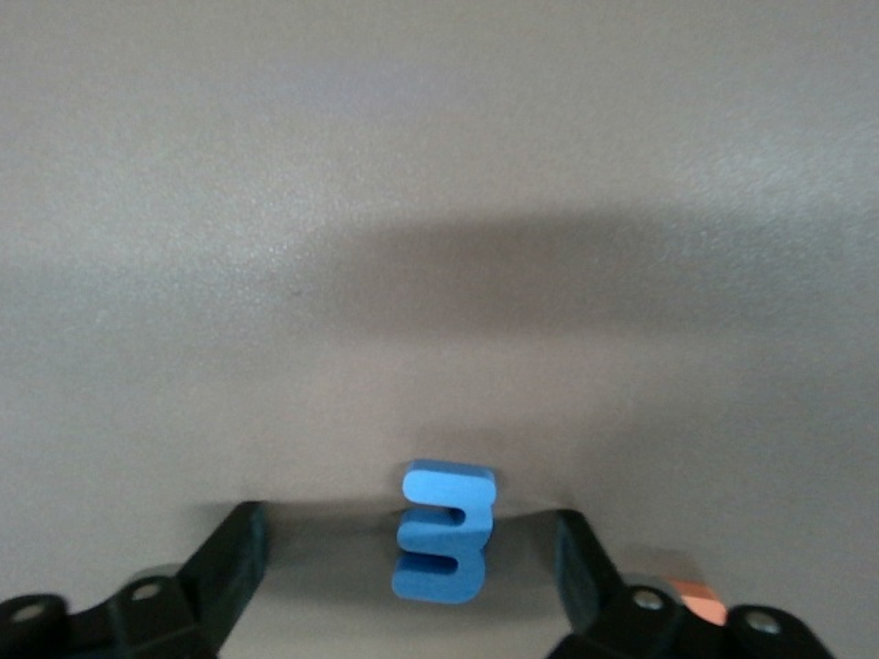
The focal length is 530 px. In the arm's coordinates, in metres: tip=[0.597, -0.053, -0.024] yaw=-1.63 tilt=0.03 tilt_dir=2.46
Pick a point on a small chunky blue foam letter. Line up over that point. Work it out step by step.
Small chunky blue foam letter: pixel (441, 566)
Spot straight below the gripper: (410, 536)
Gap right in the picture ≈ 0.010 m
Gap up in the picture ≈ 0.003 m
Picture right, in the arm's axes = (cos(yaw), sin(yaw)) = (cos(-1.63), sin(-1.63)) = (-0.059, -0.998)
Picture up, in the arm's axes = (-sin(yaw), cos(yaw)) = (0.998, -0.059)
Move = gap right * picture right + gap up * picture up = 0.010 * (-0.059, -0.998) + 0.003 * (0.998, -0.059) = (0.002, -0.010) m
Goal = tip + move = (0.597, -0.053) + (0.002, -0.010) = (0.599, -0.063) m
Length of the move = sqrt(0.002^2 + (-0.010)^2) = 0.010 m
Lined up before the move (within 0.02 m)? 0.010 < 0.02, so yes
